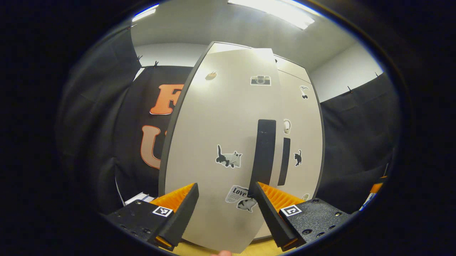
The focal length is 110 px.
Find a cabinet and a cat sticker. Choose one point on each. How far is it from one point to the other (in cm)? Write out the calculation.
Cabinet: at (303, 117), depth ≈ 30.1 cm
Cat sticker: at (228, 157), depth ≈ 23.4 cm
Offset in the image plane ≈ 26.3 cm
Depth offset = 30.1 − 23.4 = 6.7 cm
Total distance = √(offset in the image plane² + depth offset²) = √(26.3² + 6.7²) = 27.1 cm
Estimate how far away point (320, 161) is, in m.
0.27
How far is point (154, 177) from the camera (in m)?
0.58
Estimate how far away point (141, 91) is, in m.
0.67
